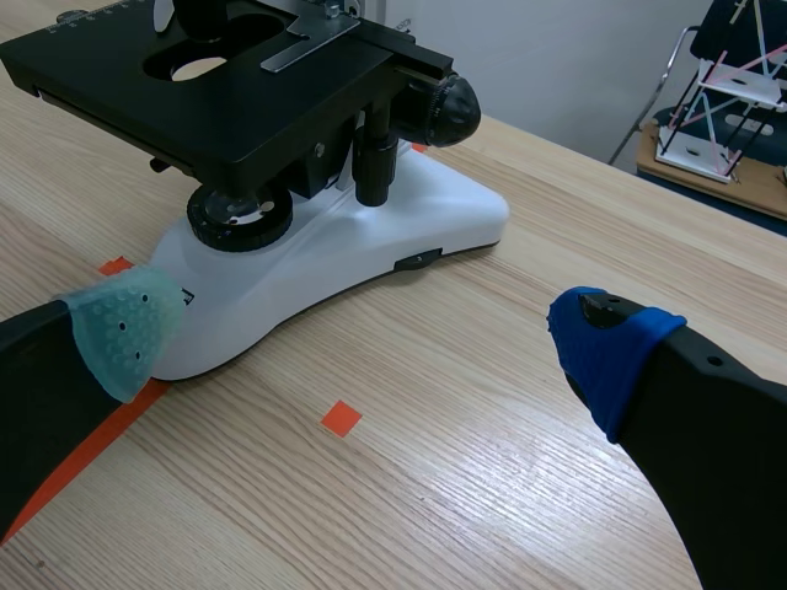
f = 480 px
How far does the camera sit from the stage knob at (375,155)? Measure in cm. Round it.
28 centimeters

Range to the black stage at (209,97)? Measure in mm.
199 millimeters

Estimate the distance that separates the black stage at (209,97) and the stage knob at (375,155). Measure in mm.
105 millimeters

